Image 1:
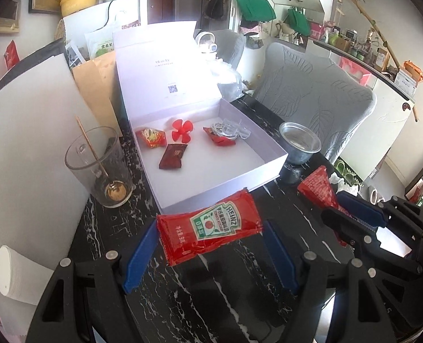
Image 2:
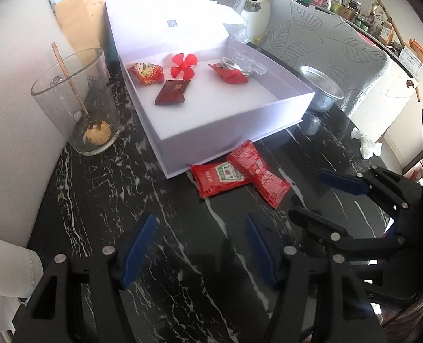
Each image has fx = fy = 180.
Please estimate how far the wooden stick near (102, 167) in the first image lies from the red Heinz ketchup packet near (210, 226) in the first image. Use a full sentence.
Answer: The direct distance between the wooden stick near (102, 167) in the first image and the red Heinz ketchup packet near (210, 226) in the first image works out to 6.2 inches.
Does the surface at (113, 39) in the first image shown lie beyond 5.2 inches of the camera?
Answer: yep
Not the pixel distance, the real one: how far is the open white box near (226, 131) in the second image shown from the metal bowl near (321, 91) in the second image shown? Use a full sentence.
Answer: The straight-line distance between the open white box near (226, 131) in the second image shown and the metal bowl near (321, 91) in the second image shown is 7.6 inches.
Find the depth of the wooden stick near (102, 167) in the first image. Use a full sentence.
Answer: The z-distance from the camera to the wooden stick near (102, 167) in the first image is 7.3 inches.
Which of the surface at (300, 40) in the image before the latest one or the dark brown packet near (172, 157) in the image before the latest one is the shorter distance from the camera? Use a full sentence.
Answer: The surface at (300, 40) in the image before the latest one and the dark brown packet near (172, 157) in the image before the latest one differ in depth, and the closer of them is the dark brown packet near (172, 157) in the image before the latest one.
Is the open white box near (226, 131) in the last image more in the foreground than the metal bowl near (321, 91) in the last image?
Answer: yep
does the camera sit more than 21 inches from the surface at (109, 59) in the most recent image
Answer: nope
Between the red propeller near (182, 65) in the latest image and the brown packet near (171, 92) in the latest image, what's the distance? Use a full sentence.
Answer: In the real scene, the red propeller near (182, 65) in the latest image and the brown packet near (171, 92) in the latest image are separated by 2.8 inches, point to point.
